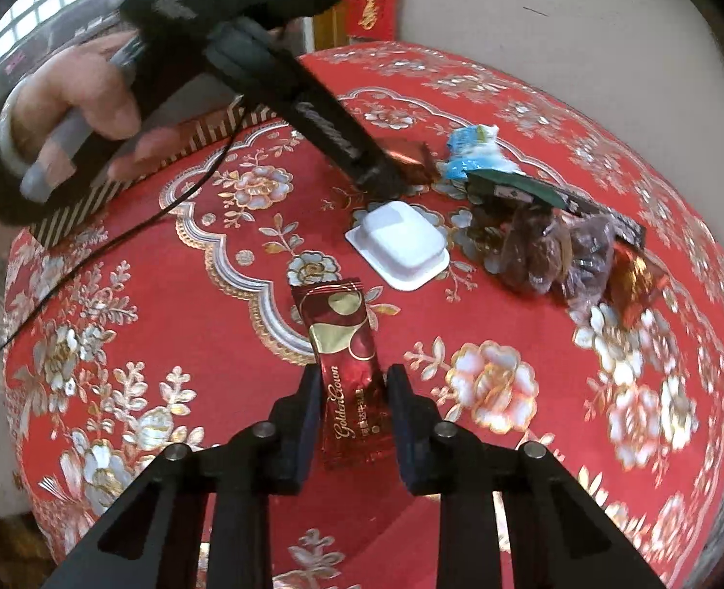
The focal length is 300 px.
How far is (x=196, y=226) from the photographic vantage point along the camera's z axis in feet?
0.592

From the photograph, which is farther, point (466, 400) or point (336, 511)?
point (466, 400)

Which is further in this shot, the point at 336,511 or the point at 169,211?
the point at 169,211

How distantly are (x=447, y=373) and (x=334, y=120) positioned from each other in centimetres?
11.9

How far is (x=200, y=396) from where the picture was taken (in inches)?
4.94

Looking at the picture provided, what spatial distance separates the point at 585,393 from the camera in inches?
4.97

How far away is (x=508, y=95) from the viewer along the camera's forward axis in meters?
0.330

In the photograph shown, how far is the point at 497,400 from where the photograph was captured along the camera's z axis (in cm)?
12.8

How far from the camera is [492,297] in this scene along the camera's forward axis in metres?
0.157

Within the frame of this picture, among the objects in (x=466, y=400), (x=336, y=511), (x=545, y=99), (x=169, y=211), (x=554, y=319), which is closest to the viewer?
(x=336, y=511)

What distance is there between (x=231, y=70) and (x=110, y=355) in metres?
0.169

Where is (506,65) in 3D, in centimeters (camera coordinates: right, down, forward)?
(27.9, -43.5, 39.4)

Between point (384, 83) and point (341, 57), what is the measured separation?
6.56 inches

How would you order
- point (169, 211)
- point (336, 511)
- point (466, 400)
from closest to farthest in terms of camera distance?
point (336, 511), point (466, 400), point (169, 211)

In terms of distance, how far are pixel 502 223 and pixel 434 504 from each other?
0.175 m

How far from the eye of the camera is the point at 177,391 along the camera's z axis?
12.5cm

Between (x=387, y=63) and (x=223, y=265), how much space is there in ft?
1.379

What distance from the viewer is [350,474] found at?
11.1 centimetres

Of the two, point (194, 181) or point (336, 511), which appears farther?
point (194, 181)

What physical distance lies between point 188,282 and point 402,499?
0.164 m

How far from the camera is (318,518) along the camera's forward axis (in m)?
0.100

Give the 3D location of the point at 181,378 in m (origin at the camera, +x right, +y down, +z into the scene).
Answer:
(-0.093, 0.043, 0.129)

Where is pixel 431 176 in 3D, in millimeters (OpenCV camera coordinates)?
(43, -73, 170)
